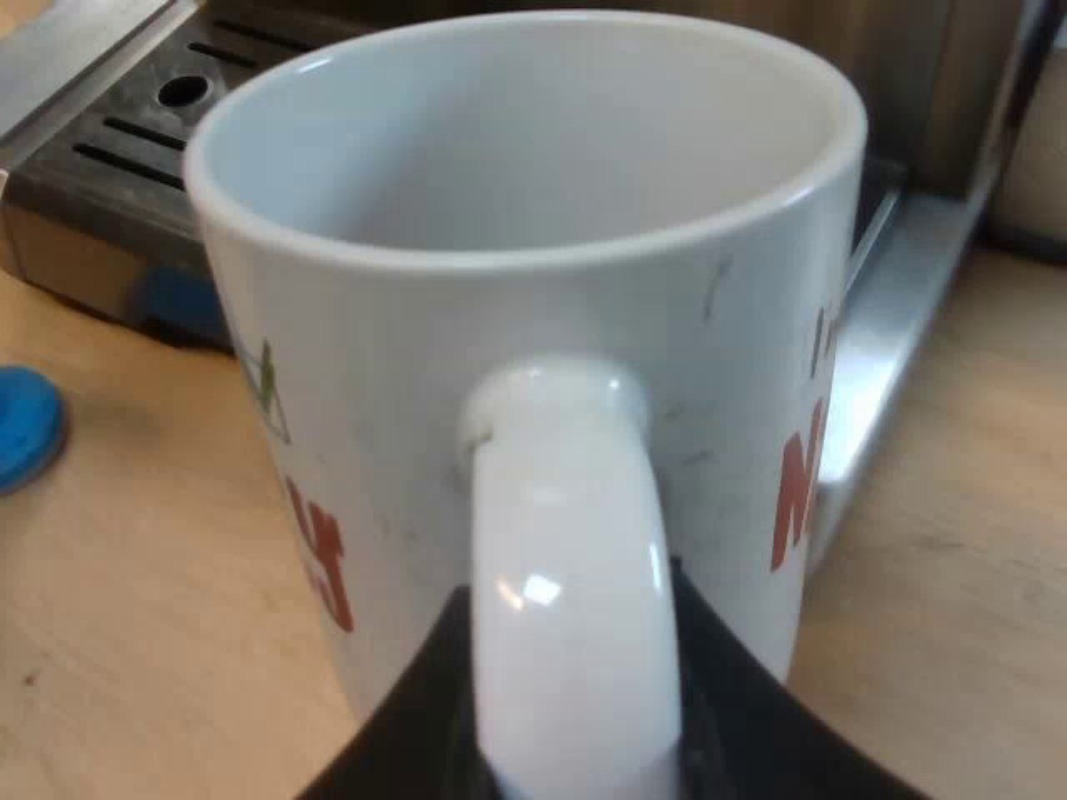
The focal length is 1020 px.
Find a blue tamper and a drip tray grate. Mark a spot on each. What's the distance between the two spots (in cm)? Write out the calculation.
Blue tamper: at (20, 425), depth ≈ 34.5 cm
Drip tray grate: at (150, 125), depth ≈ 36.7 cm
Difference in the image plane ≈ 11.3 cm
Depth difference = 36.7 - 34.5 = 2.2 cm
Total distance = √(difference in the image plane² + depth difference²) = √(11.3² + 2.2²) = 11.5 cm
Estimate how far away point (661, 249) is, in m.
0.100
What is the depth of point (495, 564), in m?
0.083
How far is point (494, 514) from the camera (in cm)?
8.7
